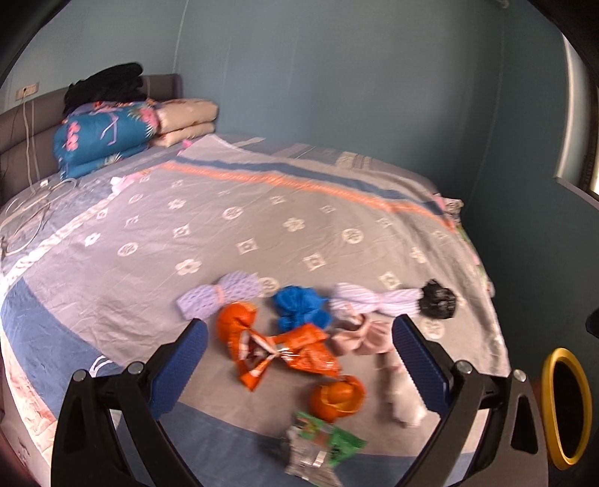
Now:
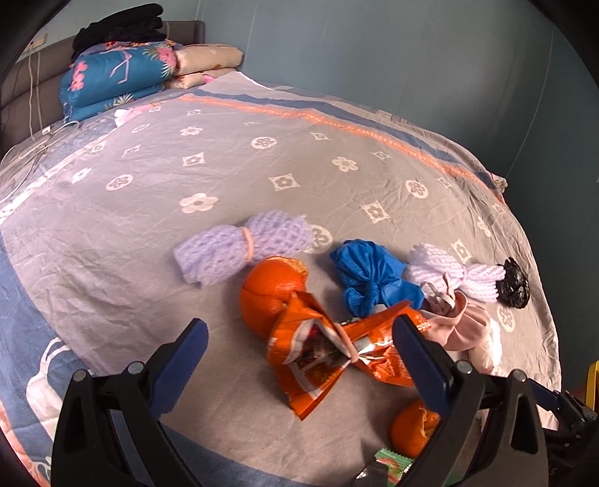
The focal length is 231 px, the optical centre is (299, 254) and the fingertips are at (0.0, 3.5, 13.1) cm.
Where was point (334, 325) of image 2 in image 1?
[263, 336]
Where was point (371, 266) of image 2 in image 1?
[297, 302]
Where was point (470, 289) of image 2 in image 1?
[388, 309]
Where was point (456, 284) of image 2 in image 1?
[371, 307]
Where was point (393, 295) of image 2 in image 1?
[308, 320]
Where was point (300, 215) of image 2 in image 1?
[253, 273]
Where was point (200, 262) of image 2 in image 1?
[192, 307]
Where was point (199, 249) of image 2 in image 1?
[192, 299]
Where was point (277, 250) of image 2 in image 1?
[238, 297]
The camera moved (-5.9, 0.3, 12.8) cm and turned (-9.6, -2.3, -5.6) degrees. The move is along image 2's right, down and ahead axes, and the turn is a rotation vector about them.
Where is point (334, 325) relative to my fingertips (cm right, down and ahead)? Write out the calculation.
Same point in image 1: (263, 336)
Lens distortion: too large to triangulate
Depth: about 12.1 cm
Right of the camera: about 1.9 cm
Down from the camera: about 3.9 cm
From the fingertips = (right, down, depth) - fingertips = (1.9, 3.9, 12.1) - (0.0, 3.5, 13.1) = (1.9, 0.4, -1.0) cm
Would the fingertips close on that exact spot? yes
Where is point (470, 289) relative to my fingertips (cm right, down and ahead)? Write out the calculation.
Same point in image 1: (388, 309)
Lens distortion: too large to triangulate
Depth: about 22.2 cm
Right of the camera: about 20.9 cm
Down from the camera: about 4.2 cm
From the fingertips = (right, down, depth) - fingertips = (20.9, 4.2, 22.2) - (0.0, 3.5, 13.1) = (20.9, 0.7, 9.1) cm
Would the fingertips close on that exact spot? no
